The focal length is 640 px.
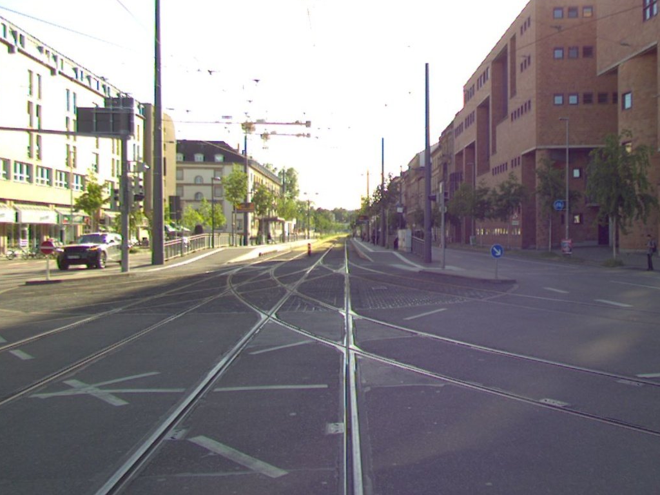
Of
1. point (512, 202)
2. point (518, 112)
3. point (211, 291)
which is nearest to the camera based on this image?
point (211, 291)

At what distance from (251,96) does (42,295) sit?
9.09m

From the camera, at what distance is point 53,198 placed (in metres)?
66.7

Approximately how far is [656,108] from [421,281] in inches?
1199

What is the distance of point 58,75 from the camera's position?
221ft

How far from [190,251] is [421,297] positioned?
2836 centimetres

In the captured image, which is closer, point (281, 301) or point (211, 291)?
point (281, 301)

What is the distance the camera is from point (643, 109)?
40.0m

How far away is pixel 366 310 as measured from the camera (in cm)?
1092

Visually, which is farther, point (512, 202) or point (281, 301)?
point (512, 202)

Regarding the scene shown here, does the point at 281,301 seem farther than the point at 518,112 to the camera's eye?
No

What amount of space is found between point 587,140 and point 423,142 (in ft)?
83.8

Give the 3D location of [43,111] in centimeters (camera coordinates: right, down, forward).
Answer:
(-2661, -1252, 6429)

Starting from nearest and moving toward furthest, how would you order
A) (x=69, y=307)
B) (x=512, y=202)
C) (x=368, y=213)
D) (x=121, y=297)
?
(x=69, y=307) < (x=121, y=297) < (x=512, y=202) < (x=368, y=213)

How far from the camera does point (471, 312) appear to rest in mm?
10251

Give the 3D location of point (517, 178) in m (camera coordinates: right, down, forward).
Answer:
(15.53, -5.54, 51.52)

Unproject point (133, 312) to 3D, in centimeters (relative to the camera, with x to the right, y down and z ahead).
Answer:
(-308, 100, 1084)

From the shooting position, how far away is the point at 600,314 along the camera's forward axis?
31.0 feet

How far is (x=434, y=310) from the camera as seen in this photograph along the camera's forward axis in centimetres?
1050

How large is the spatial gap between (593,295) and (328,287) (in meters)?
6.10

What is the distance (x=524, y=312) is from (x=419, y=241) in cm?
2612

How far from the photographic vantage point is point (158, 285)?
16605mm

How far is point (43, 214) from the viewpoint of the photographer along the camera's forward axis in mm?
63504
